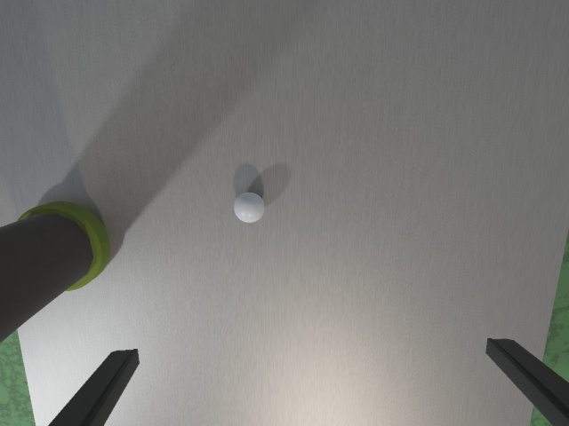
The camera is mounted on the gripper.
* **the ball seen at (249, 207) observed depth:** 32.7 centimeters
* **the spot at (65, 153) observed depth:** 34.8 centimeters
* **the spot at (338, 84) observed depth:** 32.6 centimeters
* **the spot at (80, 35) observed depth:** 32.3 centimeters
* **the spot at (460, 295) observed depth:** 37.2 centimeters
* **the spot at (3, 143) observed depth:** 34.8 centimeters
